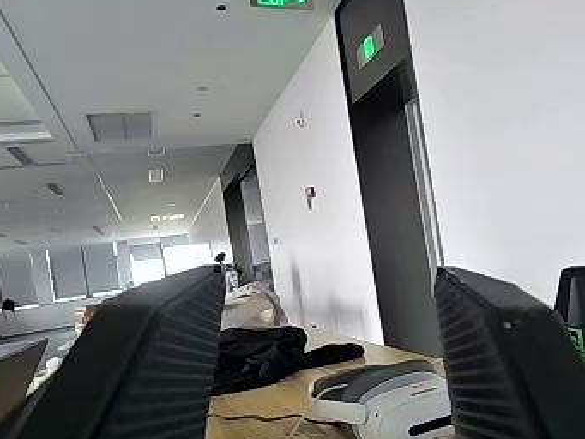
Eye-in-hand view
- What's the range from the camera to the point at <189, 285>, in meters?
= 0.086
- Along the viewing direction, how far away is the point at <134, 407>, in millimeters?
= 66
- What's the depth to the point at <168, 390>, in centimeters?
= 7.5
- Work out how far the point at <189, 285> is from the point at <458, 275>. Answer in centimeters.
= 4.5
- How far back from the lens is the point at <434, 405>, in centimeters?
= 66.6
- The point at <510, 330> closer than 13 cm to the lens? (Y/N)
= Y
